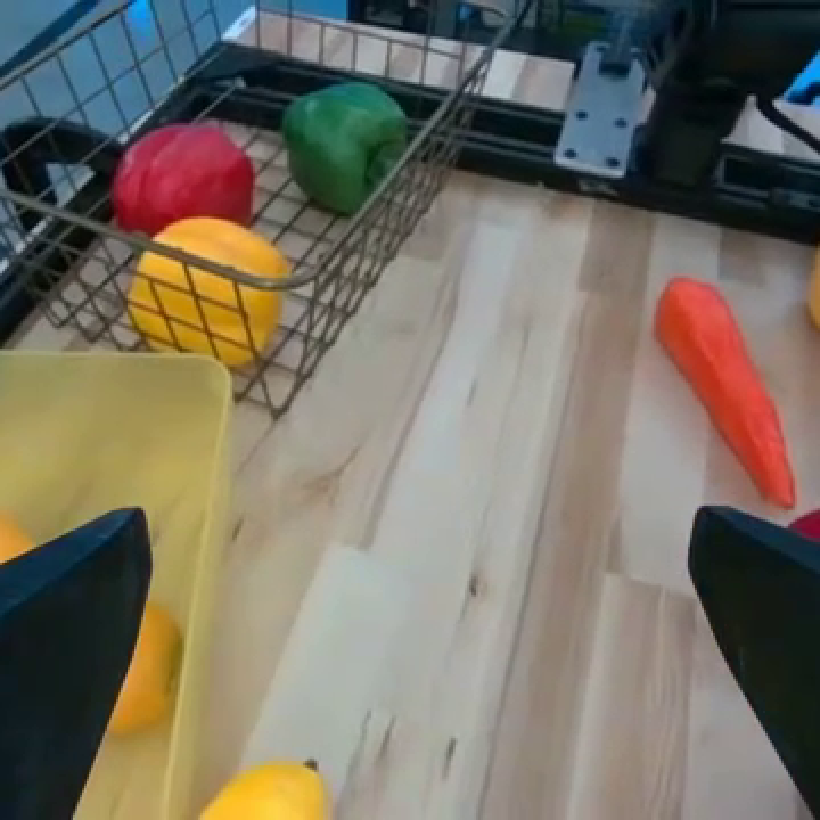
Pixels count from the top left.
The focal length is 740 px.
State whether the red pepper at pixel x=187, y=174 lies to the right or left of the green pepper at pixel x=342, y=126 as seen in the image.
left
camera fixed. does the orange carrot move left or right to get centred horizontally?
left
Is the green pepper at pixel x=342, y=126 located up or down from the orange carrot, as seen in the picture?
up
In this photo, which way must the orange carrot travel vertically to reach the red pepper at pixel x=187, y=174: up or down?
up
